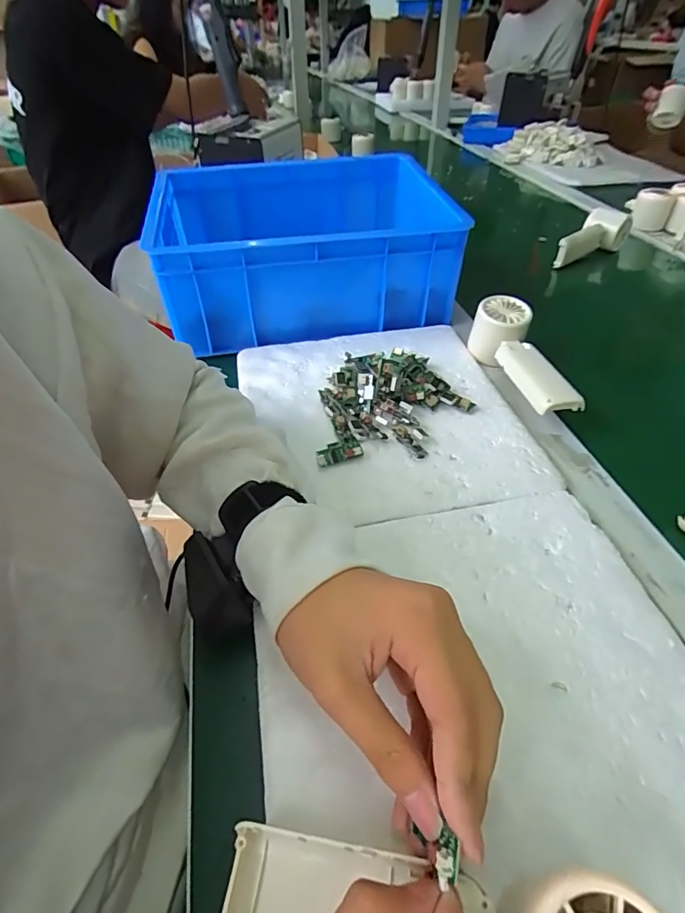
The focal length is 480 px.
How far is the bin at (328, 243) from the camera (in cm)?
59.9
